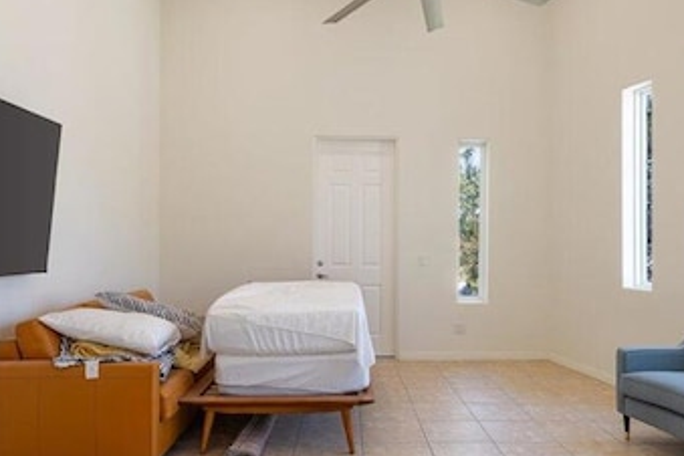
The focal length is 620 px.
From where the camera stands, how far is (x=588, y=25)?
19.0ft

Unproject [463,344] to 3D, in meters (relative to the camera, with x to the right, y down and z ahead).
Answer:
(1.27, 1.22, 6.43)

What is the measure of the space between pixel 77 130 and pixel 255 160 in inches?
88.2

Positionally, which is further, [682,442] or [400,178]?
[400,178]

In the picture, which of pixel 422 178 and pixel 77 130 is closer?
pixel 77 130

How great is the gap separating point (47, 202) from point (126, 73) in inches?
83.7

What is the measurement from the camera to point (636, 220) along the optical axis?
5281 mm

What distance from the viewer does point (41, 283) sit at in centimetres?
382

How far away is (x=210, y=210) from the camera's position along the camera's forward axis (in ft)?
20.9

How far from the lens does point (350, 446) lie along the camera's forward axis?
3578mm

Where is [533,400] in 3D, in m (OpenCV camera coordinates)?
(1.50, 1.35, 4.76)

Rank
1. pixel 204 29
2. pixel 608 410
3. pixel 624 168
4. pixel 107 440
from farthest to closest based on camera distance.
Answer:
pixel 204 29, pixel 624 168, pixel 608 410, pixel 107 440

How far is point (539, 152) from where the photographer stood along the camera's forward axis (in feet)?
21.3

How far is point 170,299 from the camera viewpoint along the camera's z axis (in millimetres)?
6312

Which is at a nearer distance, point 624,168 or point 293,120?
point 624,168

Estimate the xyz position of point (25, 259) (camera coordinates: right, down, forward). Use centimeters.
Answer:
(-173, 17, 341)

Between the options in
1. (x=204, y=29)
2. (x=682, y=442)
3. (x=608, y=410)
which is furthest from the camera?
(x=204, y=29)

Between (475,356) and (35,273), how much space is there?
4.37 m

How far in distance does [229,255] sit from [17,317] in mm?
2895

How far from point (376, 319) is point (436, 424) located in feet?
7.95

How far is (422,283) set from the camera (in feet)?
21.2

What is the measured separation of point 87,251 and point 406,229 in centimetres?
318

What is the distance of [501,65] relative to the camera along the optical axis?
6506mm
